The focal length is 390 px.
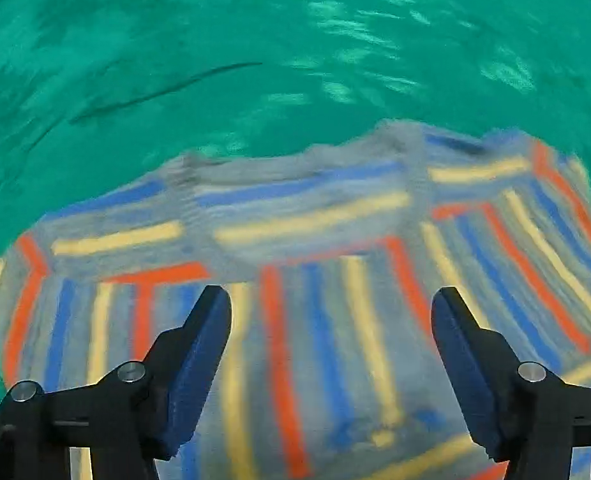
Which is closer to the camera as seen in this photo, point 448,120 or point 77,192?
point 77,192

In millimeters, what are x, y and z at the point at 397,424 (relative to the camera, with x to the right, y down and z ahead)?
(52, 100, 189)

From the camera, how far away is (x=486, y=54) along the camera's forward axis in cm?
35.2

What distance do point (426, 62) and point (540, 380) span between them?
0.336 metres

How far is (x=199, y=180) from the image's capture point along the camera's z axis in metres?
0.248

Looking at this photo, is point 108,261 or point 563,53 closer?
point 108,261

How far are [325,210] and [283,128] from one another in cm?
7.5

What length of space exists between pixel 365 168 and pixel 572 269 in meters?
0.165

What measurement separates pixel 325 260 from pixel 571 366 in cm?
17.3

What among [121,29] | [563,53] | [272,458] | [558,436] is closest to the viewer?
[558,436]

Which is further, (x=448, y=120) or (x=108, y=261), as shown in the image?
(x=448, y=120)

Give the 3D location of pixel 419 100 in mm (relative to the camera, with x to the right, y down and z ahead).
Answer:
(103, -116, 303)

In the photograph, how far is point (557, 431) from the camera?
0.182 ft

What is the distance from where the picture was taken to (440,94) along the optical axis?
0.309 metres

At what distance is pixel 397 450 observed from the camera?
18.2cm

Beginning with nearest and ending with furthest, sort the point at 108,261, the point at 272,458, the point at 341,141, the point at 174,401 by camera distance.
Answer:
1. the point at 174,401
2. the point at 272,458
3. the point at 108,261
4. the point at 341,141

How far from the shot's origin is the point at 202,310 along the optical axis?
106 millimetres

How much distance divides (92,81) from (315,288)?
257 millimetres

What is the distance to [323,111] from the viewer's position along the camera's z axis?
0.942 feet

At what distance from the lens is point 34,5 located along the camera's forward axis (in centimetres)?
35.3

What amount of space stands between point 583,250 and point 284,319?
0.215 meters

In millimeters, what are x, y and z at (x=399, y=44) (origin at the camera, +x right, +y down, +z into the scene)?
(100, -189, 340)

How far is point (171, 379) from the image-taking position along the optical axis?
7.9 centimetres
